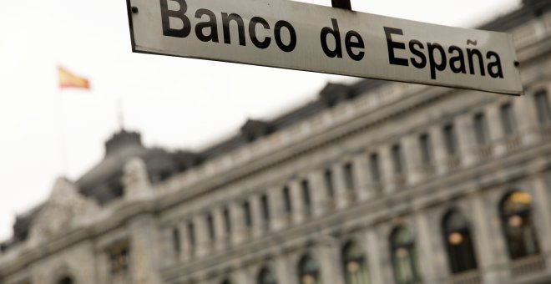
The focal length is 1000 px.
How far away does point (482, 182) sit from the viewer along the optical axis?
130ft

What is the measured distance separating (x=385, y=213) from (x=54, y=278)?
24722mm

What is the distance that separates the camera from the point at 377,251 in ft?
142

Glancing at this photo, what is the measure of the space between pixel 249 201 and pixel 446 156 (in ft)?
39.0

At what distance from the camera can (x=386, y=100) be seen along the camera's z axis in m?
43.5

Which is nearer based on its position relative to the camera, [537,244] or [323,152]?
[537,244]

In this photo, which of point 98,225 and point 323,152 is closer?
point 323,152

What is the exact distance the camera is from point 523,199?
1516 inches

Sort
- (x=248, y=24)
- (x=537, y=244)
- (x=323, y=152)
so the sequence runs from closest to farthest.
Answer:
(x=248, y=24) < (x=537, y=244) < (x=323, y=152)

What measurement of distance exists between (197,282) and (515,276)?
1874cm

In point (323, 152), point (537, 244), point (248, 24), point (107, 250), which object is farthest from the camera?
point (107, 250)

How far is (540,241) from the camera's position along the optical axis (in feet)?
124

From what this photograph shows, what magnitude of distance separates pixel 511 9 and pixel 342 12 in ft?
125

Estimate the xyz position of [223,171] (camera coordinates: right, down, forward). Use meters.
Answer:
(-2.63, 1.50, 50.50)

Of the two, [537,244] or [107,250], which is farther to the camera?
[107,250]

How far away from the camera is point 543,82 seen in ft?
126

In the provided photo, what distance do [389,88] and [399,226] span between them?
604cm

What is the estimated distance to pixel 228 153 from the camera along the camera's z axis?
170 ft

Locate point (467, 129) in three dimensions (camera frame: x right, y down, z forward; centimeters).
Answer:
(779, -53, 4069)

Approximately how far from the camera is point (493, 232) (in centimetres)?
3925

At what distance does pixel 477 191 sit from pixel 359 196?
6.31 metres

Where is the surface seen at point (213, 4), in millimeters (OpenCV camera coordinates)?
(-290, -640, 4660)

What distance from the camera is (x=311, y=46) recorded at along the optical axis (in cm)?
481
